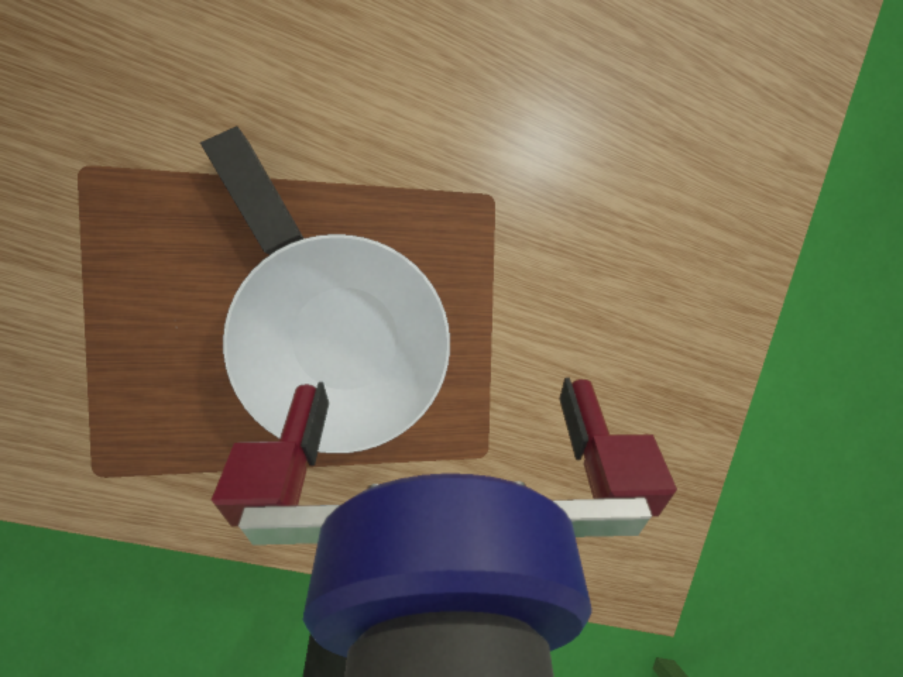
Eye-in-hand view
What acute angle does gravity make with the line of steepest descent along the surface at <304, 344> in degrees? 90
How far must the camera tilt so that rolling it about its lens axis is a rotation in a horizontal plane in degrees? 12
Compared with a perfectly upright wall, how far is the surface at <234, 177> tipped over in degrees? 90
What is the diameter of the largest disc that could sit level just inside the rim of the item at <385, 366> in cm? 17.9
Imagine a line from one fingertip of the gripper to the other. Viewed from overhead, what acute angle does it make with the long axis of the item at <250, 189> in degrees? 63
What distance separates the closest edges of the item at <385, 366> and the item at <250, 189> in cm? 1.8
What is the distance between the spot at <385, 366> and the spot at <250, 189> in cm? 20.0
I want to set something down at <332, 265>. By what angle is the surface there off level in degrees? 49
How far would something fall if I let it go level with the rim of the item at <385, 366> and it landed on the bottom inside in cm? 6.9
